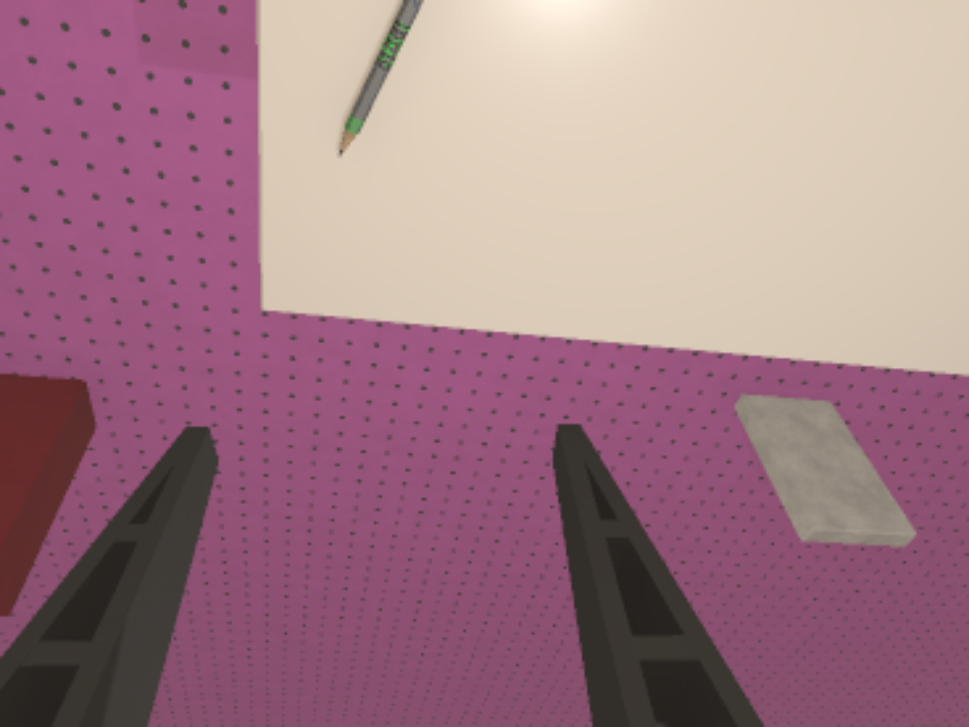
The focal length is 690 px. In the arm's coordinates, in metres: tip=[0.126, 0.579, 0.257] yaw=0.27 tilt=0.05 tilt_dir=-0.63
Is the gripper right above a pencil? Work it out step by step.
Pencil: at (393, 40)
Going straight down, the gripper lands at: (397, 14)
Offset right in the image ≈ -0.003 m
Offset up in the image ≈ -0.013 m
Image right, in the arm's axes = (cos(yaw), sin(yaw)) = (cos(0.27), sin(0.27)) = (0.964, 0.267)
Image up, in the arm's axes = (-sin(yaw), cos(yaw)) = (-0.267, 0.964)
Move = offset right × image right + offset up × image up = -0.003 × (0.964, 0.267) + (-0.013) × (-0.267, 0.964) = (0.001, -0.013) m
Goal = tip + move = (0.126, 0.579) + (0.001, -0.013) = (0.127, 0.566) m
Length of the move = √(0.001² + (-0.013)²) = 0.013 m
Lined up (within 0.02 m)? 0.013 < 0.02, so yes
